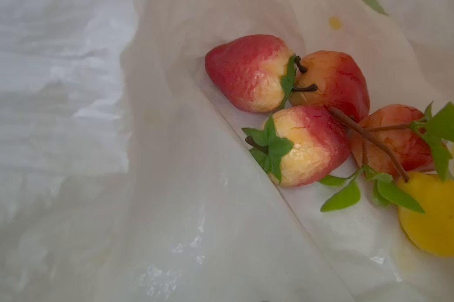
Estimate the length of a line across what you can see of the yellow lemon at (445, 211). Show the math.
Actual size ≈ 5.1 cm
Endpoints: (445, 180), (445, 256)
Size in the image = 256 - 180 = 76 px
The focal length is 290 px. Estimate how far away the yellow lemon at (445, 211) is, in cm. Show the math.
Distance = focal length * actual size / size in the image = 290 * 5.1 / 76 = 19.5 cm
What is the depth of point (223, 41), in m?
0.255
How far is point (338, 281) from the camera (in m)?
0.193
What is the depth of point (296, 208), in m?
0.210
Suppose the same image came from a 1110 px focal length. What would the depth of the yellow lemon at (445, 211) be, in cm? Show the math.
Distance = focal length * actual size / size in the image = 1110 * 5.1 / 76 = 74.5 cm
